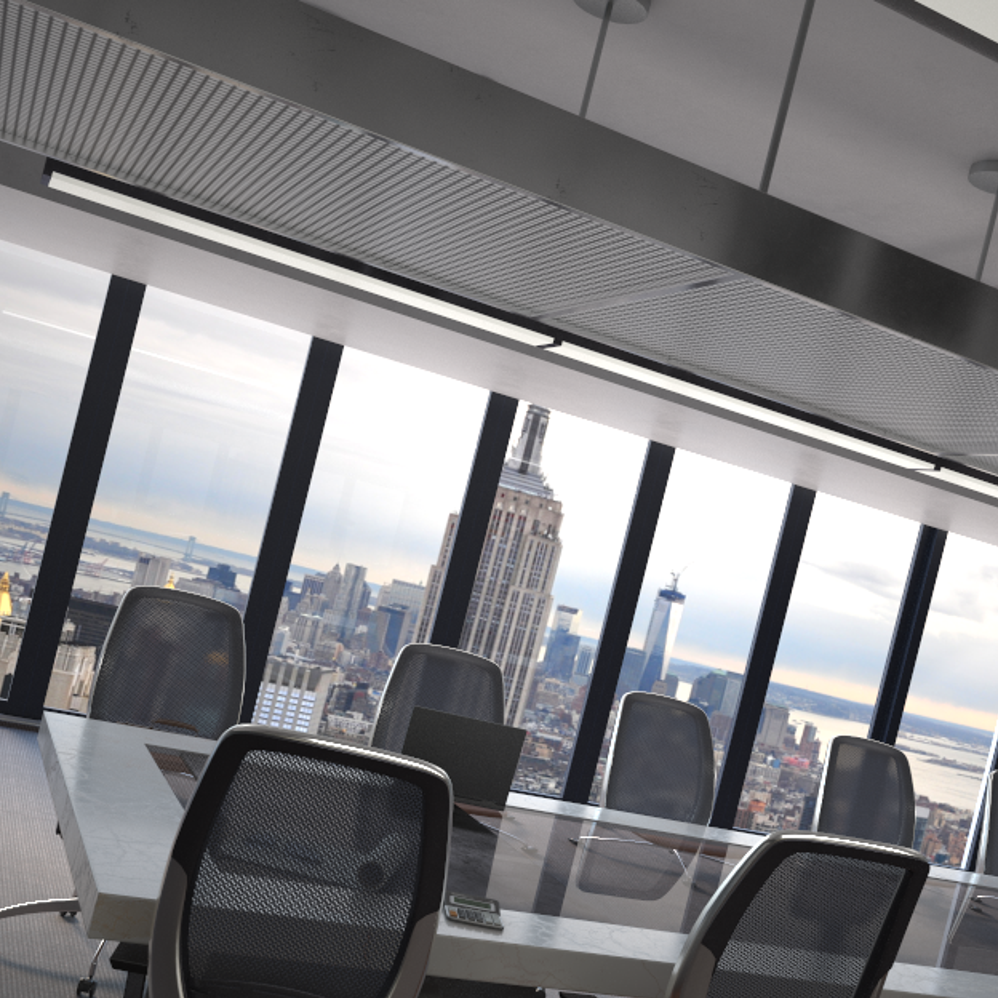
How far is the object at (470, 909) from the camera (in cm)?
309.8
